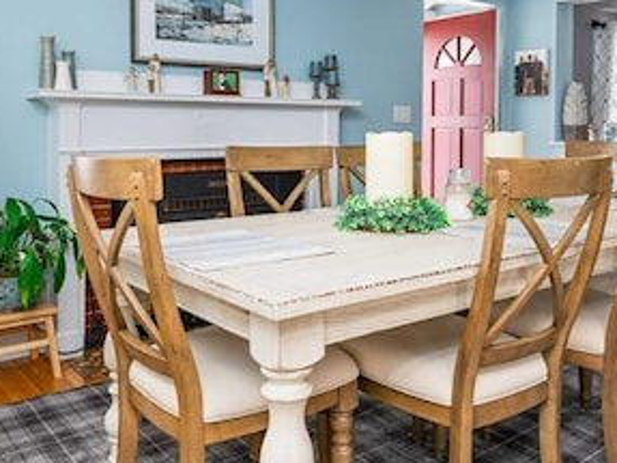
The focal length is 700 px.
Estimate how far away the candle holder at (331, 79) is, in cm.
449.2
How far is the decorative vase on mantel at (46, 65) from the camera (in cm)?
335.4
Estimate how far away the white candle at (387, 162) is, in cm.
211.5
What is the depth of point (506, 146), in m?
2.348
